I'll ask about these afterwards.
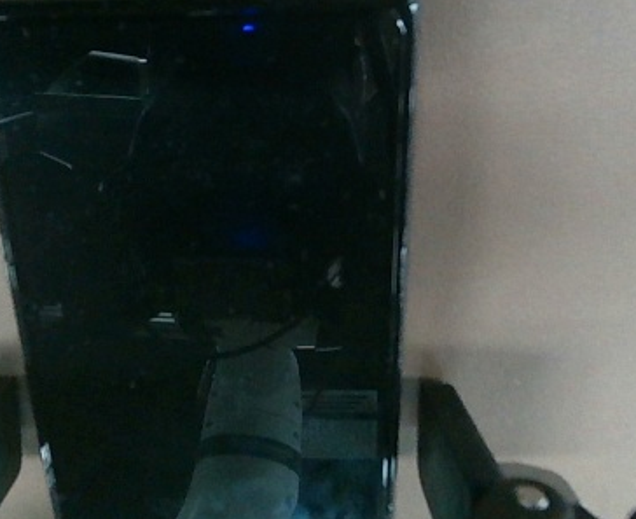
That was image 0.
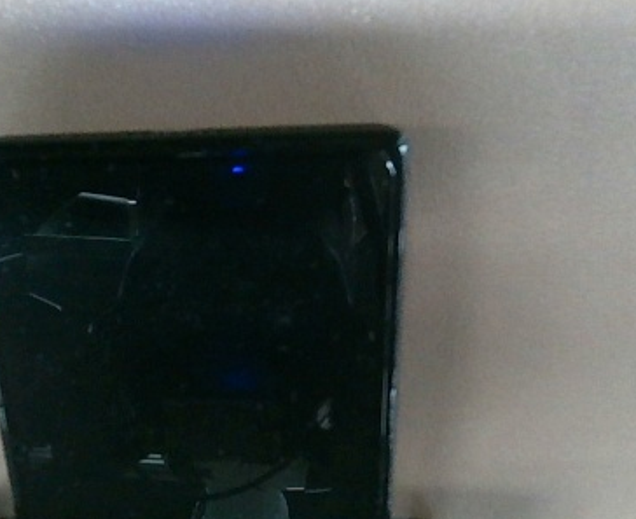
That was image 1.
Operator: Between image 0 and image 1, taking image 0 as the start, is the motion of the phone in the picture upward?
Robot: no
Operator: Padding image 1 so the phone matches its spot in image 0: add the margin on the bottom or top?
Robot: bottom
